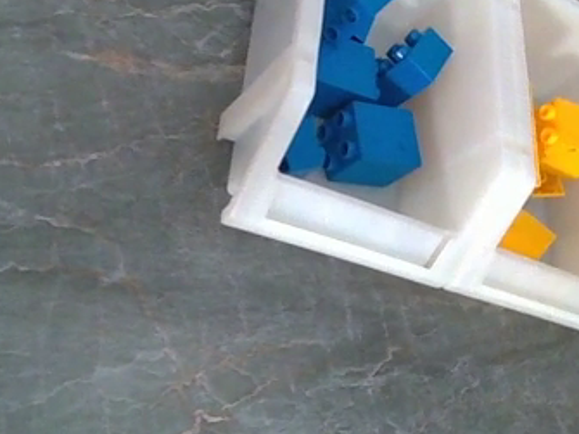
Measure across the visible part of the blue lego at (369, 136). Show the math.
Physical span ≈ 4.2 cm
Edge pixels: (369, 102), (369, 184)
Span in pixels = 184 − 102 = 82 px
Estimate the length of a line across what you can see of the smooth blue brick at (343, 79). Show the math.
Physical span ≈ 3.3 cm
Edge pixels: (343, 40), (343, 104)
Span in pixels = 104 − 40 = 64 px
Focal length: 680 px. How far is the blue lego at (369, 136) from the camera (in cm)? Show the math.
Depth = focal length × physical span / span in pixels = 680 × 4.2 / 82 = 34.8 cm
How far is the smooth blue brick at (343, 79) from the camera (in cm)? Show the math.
Depth = focal length × physical span / span in pixels = 680 × 3.3 / 64 = 35.1 cm
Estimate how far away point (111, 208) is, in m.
0.289
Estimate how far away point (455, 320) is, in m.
0.365
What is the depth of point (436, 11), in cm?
39.4
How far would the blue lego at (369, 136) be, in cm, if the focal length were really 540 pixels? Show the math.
Depth = focal length × physical span / span in pixels = 540 × 4.2 / 82 = 27.7 cm
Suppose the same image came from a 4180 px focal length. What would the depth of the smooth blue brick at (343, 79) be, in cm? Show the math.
Depth = focal length × physical span / span in pixels = 4180 × 3.3 / 64 = 215.5 cm
